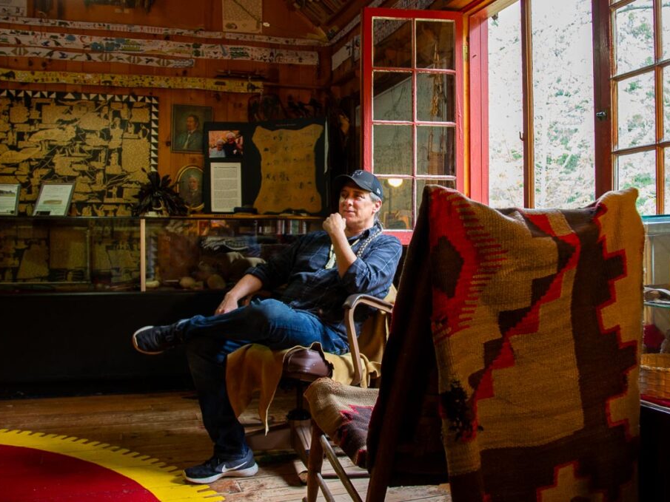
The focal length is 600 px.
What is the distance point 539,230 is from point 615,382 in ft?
1.12

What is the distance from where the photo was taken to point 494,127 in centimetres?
522

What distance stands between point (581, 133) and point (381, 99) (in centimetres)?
191

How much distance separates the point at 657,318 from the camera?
1.65 metres

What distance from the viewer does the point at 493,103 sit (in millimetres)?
5160

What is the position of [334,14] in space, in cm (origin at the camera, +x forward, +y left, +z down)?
(492, 1, -196)

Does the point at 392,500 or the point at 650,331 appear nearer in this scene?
the point at 650,331

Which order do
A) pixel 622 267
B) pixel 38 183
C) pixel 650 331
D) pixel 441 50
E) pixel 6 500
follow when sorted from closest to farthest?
pixel 622 267
pixel 650 331
pixel 6 500
pixel 441 50
pixel 38 183

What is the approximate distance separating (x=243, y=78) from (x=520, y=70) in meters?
2.38

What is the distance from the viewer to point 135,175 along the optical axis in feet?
16.4

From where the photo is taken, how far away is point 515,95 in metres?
5.08

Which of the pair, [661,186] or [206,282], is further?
[206,282]

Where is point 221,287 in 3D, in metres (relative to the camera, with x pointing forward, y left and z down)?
(3.80, 0.72, 0.23)

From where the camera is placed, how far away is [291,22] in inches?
209

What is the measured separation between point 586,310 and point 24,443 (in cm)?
261

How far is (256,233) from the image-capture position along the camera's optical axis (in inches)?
146

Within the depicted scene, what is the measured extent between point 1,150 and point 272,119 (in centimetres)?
219

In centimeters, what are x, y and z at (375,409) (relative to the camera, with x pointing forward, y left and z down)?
(116, -8, 31)

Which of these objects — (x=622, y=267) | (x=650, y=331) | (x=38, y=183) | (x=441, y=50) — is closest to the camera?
(x=622, y=267)

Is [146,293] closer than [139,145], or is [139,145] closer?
[146,293]

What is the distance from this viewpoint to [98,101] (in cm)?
497

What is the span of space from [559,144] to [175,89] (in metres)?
3.16

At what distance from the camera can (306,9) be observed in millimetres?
5190
